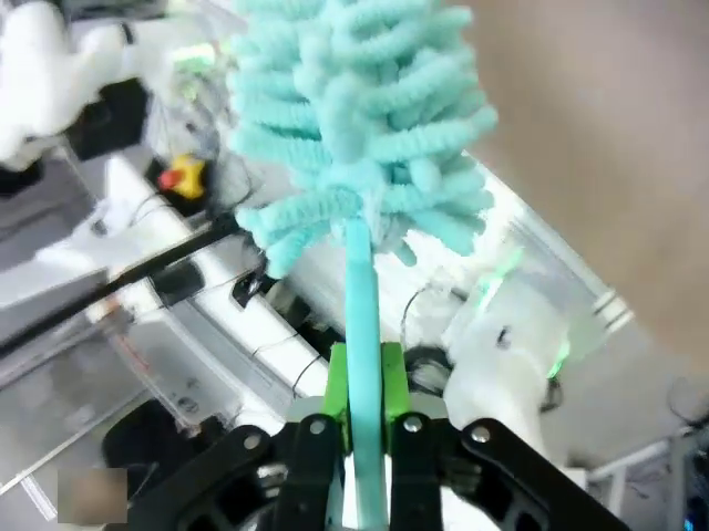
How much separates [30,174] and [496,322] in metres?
2.83

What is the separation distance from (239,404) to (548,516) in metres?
1.04

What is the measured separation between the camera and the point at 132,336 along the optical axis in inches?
36.31

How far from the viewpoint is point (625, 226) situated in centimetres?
33.6

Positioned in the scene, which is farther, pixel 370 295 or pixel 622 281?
pixel 622 281

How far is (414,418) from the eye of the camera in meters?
0.10

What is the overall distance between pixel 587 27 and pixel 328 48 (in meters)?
0.33

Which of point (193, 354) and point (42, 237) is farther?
point (42, 237)

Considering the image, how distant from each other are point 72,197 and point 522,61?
13.209 ft

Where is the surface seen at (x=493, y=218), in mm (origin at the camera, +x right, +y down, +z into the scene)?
(200, -79, 551)

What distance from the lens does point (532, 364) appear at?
1.381 feet

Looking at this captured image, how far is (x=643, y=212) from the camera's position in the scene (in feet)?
1.05

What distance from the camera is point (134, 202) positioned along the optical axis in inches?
34.38

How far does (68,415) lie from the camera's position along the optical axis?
2.03 m

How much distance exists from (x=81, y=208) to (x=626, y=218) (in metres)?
4.06

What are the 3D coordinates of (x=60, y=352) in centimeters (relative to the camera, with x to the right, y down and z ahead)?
(-209.4, 56.5, 225.8)

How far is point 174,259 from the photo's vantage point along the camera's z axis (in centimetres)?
48.7

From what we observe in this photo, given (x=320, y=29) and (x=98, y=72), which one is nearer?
(x=320, y=29)

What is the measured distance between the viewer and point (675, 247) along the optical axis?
0.31 m

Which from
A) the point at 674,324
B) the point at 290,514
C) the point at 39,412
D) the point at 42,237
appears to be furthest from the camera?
the point at 42,237

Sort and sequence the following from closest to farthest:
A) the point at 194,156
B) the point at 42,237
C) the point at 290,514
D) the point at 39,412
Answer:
1. the point at 290,514
2. the point at 194,156
3. the point at 39,412
4. the point at 42,237

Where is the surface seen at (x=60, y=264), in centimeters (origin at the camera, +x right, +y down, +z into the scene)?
(-64.6, -1.8, 71.0)

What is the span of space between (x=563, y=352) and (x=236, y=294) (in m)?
0.61
